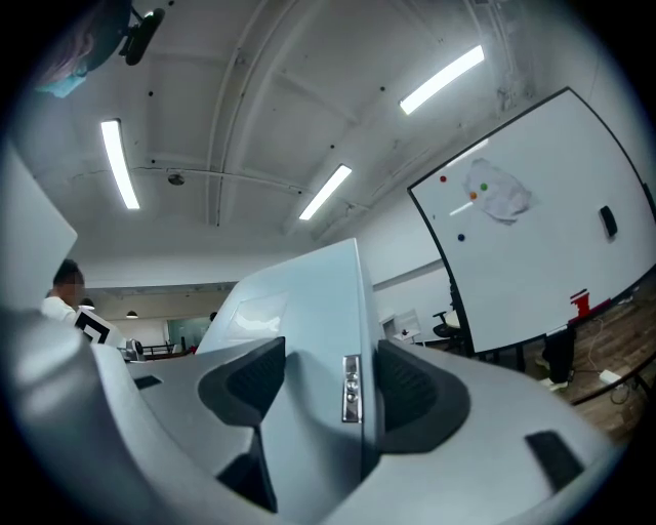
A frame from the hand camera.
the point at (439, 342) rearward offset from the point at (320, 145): 0.38 m.
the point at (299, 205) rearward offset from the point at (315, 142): 1.18 m.
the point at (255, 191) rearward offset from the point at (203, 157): 0.94 m.
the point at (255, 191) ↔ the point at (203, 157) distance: 1.06 m.
